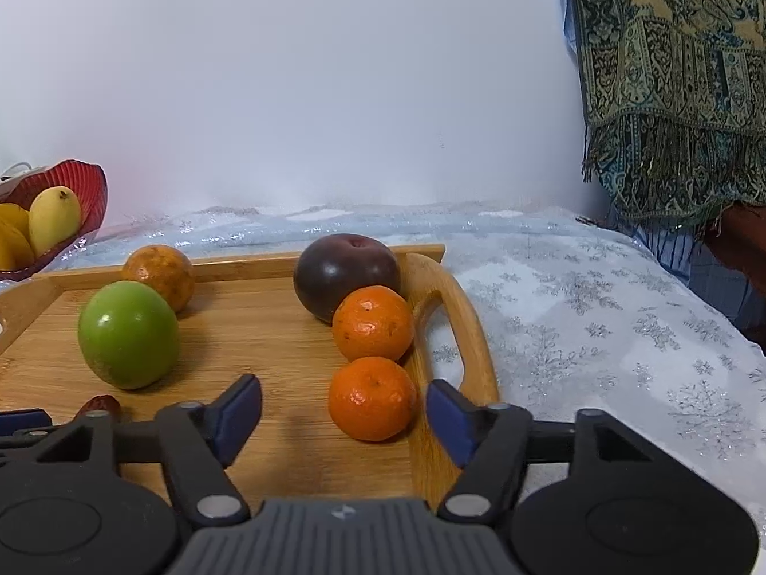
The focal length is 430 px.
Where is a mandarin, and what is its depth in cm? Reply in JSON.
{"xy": [371, 395], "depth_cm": 16.6}
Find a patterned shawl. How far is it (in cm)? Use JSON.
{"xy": [676, 45], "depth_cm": 38.4}
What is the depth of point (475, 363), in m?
0.17
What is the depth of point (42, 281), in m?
0.32
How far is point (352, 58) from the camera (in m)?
0.56
